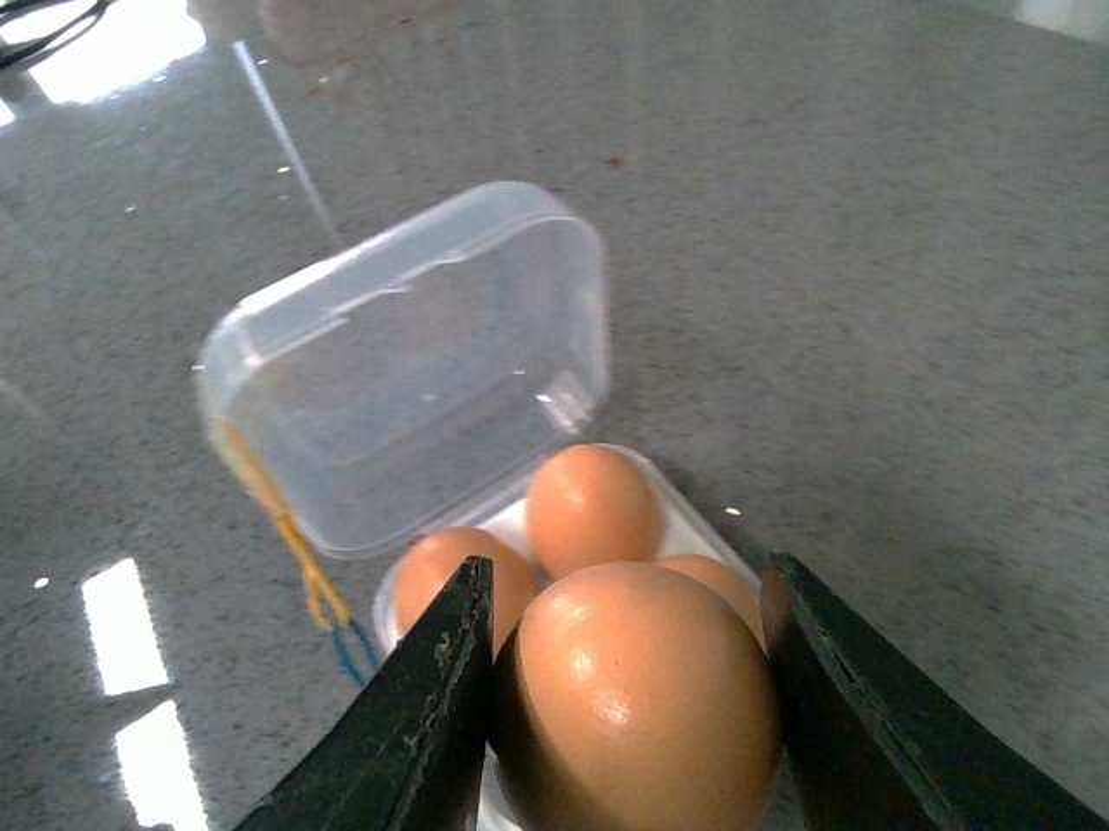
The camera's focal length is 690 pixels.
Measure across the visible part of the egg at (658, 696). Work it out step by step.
Actual size: about 3.5 cm
Edges: (494, 696), (773, 696)
Size in pixels = 773 - 494 = 279 px
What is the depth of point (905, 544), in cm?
23.9
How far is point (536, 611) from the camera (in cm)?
9.1
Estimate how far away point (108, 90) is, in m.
0.601
